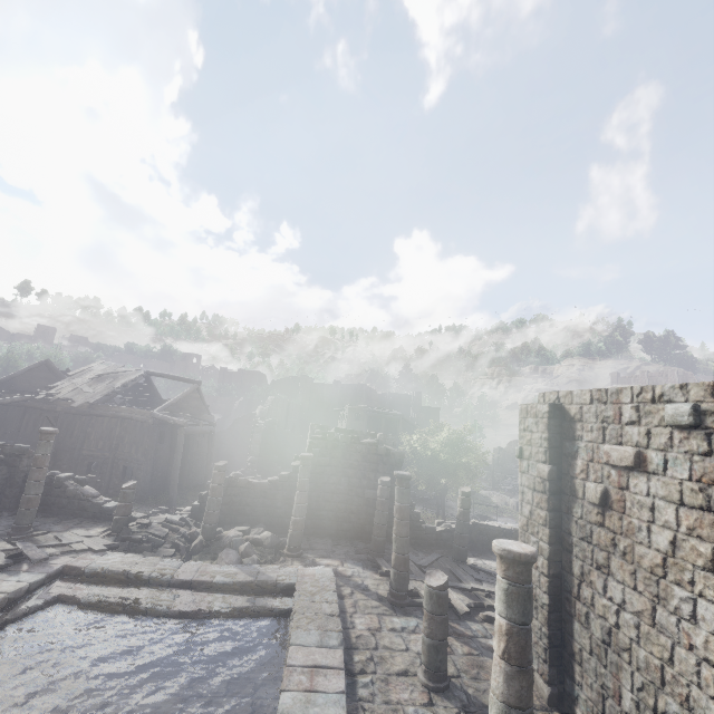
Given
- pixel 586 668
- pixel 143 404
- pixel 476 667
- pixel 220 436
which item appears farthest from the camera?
pixel 220 436

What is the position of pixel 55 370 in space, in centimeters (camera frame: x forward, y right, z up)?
(3103, -2623, -121)

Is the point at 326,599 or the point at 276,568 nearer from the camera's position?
the point at 326,599

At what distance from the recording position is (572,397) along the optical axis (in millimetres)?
8461

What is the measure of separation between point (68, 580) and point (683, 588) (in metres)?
15.1

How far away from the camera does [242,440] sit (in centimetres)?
4025

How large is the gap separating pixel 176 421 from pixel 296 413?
31290 millimetres

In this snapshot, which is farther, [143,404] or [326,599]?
[143,404]

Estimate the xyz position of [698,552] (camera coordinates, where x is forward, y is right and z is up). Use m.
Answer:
(5.45, 5.22, -2.99)

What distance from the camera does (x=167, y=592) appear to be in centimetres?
1098

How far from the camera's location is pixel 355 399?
197 feet

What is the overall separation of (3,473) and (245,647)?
14308 mm

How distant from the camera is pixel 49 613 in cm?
938

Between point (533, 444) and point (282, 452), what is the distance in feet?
119

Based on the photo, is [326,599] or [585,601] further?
[326,599]

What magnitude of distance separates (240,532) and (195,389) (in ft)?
58.7

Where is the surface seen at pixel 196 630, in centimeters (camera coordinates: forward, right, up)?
(936, -420, -718)

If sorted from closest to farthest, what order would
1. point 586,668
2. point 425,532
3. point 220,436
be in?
point 586,668 → point 425,532 → point 220,436

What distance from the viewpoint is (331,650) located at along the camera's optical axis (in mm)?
8109

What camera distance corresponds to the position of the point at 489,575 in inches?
565

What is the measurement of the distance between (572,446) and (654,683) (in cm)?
407

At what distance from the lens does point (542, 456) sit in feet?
28.7

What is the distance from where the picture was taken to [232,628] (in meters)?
9.59
